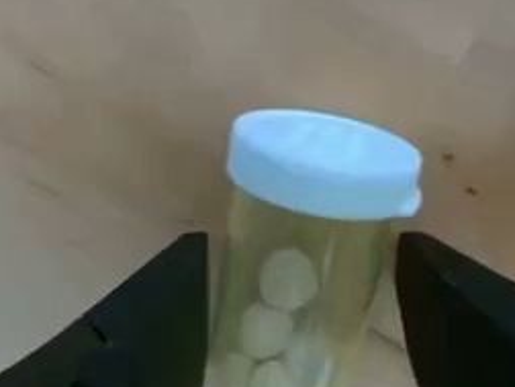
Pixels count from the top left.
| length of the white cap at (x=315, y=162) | 2.9 cm |
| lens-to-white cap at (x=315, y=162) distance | 9.3 cm |
